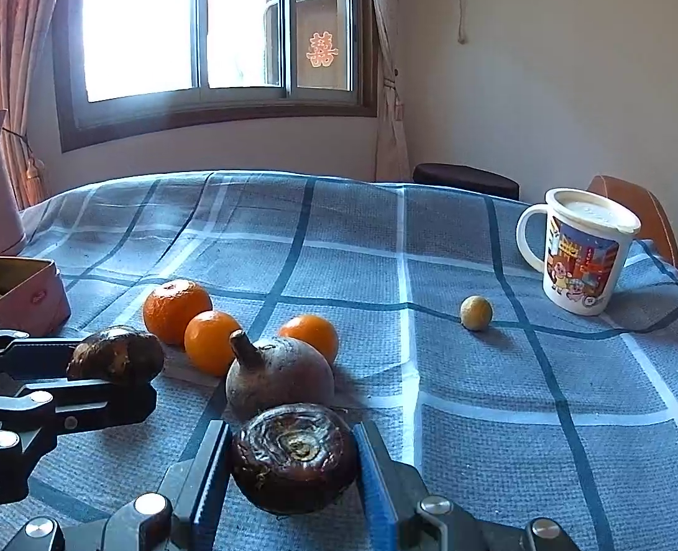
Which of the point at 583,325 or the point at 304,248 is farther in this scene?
the point at 304,248

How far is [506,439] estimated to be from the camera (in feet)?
0.583

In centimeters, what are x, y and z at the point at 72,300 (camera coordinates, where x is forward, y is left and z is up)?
(27.9, 23.5, -1.5)

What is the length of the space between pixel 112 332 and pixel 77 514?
8.7cm

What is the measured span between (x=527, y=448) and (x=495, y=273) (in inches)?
8.93

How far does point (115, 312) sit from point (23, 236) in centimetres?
33.5

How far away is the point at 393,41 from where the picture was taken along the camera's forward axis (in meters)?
2.059

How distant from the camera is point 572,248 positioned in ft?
0.955

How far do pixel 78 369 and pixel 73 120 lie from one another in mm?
1251

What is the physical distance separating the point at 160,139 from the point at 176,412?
1349 mm

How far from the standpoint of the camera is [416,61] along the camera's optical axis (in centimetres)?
226.9

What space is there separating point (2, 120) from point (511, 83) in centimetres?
244.5

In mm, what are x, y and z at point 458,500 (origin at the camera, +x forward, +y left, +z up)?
(142, -56, -96)

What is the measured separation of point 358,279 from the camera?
332 mm

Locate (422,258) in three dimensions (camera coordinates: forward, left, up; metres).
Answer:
(0.379, -0.084, 0.019)

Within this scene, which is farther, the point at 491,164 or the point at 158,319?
the point at 491,164

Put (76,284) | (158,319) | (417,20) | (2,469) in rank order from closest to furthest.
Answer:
(2,469) → (158,319) → (76,284) → (417,20)

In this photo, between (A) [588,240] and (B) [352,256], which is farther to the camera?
(B) [352,256]

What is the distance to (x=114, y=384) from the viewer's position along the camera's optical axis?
0.379ft

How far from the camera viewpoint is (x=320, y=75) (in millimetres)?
2020

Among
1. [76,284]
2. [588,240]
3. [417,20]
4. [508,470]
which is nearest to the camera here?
[508,470]

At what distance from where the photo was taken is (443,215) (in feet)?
1.328

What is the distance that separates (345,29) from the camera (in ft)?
6.589
